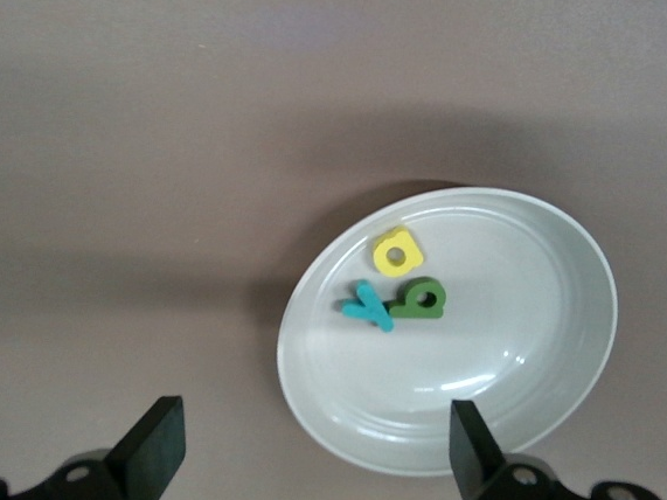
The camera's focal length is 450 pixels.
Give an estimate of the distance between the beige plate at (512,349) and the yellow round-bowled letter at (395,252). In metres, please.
0.11

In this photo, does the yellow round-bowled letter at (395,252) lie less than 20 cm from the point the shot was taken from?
No

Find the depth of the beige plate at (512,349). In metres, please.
0.28

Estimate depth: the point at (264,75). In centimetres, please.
22

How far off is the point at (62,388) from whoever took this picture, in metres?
0.28

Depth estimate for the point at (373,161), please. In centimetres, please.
24

